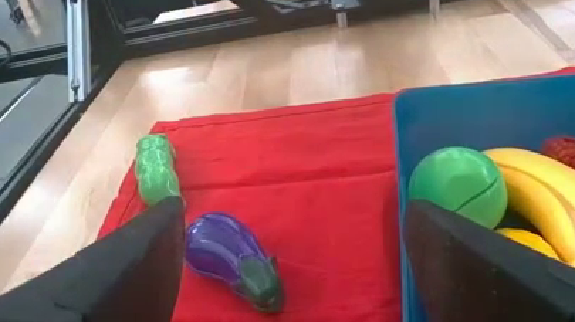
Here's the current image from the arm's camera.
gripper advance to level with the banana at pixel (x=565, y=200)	10.2 cm.
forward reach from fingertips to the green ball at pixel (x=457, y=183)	11.2 cm.
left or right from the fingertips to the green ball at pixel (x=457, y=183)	Right.
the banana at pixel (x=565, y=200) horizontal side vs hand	Right.
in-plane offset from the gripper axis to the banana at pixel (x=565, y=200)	Right 13.9 cm; down 4.7 cm.
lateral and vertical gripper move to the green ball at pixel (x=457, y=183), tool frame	Right 9.0 cm; down 4.2 cm.
